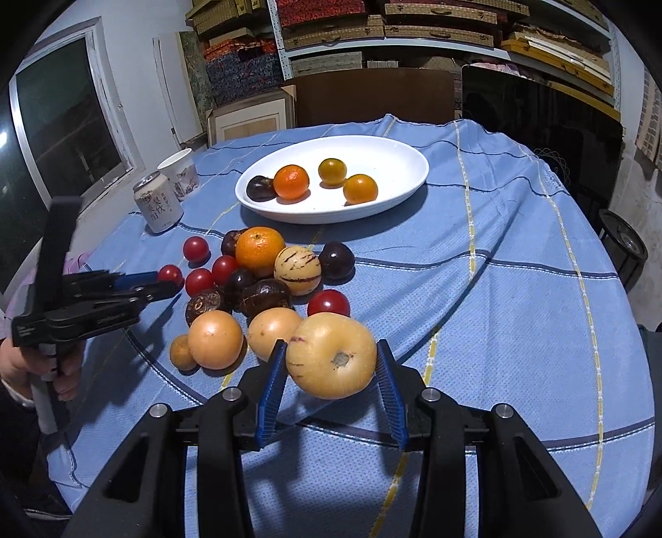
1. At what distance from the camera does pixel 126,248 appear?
approx. 33.2cm
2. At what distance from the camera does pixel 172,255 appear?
approx. 28.7cm
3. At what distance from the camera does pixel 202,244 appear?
approx. 25.2cm
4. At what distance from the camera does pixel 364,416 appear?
approx. 14.0cm
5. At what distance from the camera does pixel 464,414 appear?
approx. 6.6cm
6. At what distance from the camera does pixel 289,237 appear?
approx. 26.8cm
